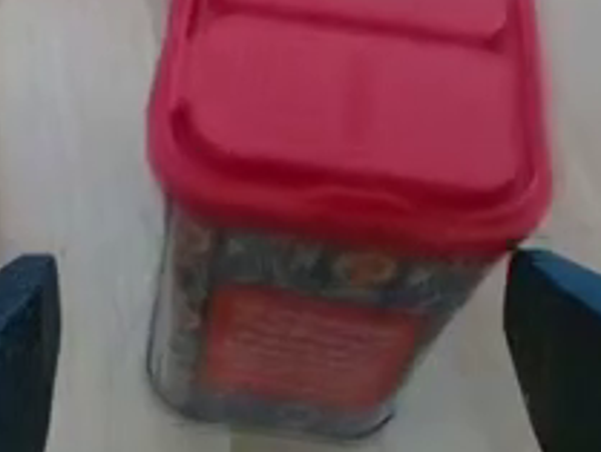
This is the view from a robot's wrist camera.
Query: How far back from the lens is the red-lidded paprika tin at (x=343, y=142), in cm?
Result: 10.1 centimetres
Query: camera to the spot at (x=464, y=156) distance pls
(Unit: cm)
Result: 10.2 centimetres
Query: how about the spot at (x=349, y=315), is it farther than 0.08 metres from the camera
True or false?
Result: true
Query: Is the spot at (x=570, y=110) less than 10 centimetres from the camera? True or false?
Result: false
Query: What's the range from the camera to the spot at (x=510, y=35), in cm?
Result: 11.3 centimetres
